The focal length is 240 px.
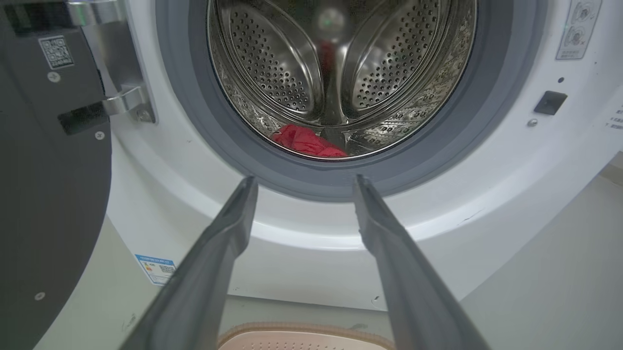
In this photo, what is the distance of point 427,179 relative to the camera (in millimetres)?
289

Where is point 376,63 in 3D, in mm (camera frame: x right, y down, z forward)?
(162, -255, 576)

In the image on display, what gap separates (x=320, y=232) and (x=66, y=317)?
0.539 metres

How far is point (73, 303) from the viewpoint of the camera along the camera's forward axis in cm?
46.4

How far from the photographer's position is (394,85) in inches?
23.88

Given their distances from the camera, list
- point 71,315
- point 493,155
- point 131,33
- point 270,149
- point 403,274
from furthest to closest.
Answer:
1. point 71,315
2. point 270,149
3. point 493,155
4. point 131,33
5. point 403,274

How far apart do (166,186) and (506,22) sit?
1.290 ft

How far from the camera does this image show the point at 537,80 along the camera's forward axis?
21.3cm

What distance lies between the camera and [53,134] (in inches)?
7.00

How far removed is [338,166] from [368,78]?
34.0 centimetres

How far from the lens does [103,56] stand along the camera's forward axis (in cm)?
21.2

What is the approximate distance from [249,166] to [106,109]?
0.487 ft

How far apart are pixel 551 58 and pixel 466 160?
0.120 m

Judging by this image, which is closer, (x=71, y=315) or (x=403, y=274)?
(x=403, y=274)

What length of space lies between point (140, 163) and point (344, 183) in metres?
0.250

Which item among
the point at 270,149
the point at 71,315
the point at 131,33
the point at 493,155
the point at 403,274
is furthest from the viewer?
the point at 71,315

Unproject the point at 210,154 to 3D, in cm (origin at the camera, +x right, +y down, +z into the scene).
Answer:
(-12.1, -1.8, 29.0)

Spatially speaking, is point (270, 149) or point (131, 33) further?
point (270, 149)

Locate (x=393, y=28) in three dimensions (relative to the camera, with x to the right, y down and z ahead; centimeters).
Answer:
(18.8, -31.5, 53.0)

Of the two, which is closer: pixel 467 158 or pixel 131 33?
pixel 131 33

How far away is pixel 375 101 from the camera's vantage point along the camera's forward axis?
0.635 meters

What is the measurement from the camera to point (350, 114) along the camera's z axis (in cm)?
65.8

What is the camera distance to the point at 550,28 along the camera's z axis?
0.187 meters
